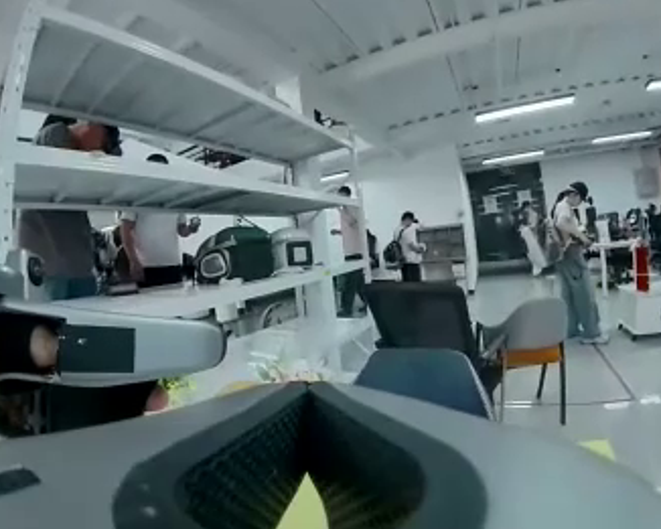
Q: What's the distance to the spot at (528, 402) from the camera position?
A. 4.54 m
B. 1.79 m
C. 7.21 m
D. 2.85 m
A: B. 1.79 m
Q: What's the distance to the spot at (564, 82) from the camera position?
A. 3.07 m
B. 5.87 m
C. 1.61 m
D. 0.84 m
A: A. 3.07 m
Q: What's the distance to the spot at (80, 240) from the camera position?
A. 1.11 m
B. 2.00 m
A: A. 1.11 m
Q: What's the distance to the spot at (43, 219) from the camera position?
A. 0.60 m
B. 0.96 m
A: B. 0.96 m
Q: What's the distance to the spot at (205, 112) from the camera position?
A. 0.60 m
B. 1.30 m
A: B. 1.30 m
Q: What's the distance to the spot at (305, 240) from the camera position?
A. 0.49 m
B. 1.78 m
C. 0.26 m
D. 0.94 m
A: B. 1.78 m
Q: What depth does the camera see the spot at (98, 355) at?
A. 0.23 m
B. 0.11 m
A: B. 0.11 m
